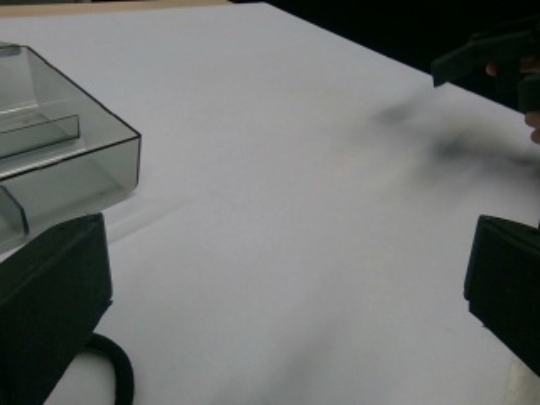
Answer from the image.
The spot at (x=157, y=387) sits 5.7 inches from the camera.
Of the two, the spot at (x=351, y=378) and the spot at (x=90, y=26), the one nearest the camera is the spot at (x=351, y=378).
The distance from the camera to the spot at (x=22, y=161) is 7.9 inches.
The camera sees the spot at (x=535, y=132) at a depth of 13.4 inches.
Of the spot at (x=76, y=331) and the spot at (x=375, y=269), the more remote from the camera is the spot at (x=375, y=269).
